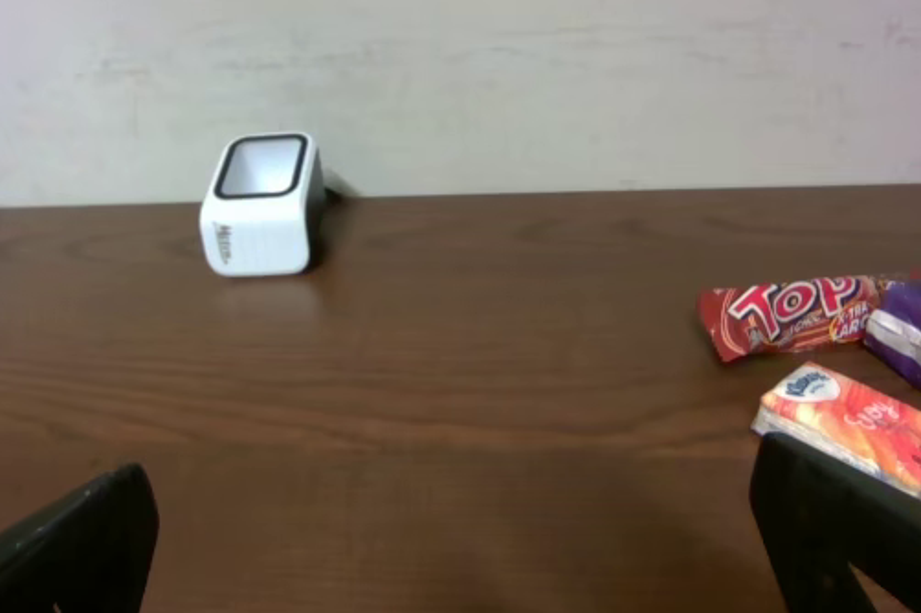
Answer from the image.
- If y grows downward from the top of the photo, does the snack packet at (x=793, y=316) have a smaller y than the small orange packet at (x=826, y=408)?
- Yes
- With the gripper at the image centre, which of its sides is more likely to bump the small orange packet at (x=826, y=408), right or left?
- Right
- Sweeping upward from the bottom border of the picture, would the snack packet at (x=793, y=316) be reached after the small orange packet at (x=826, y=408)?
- Yes
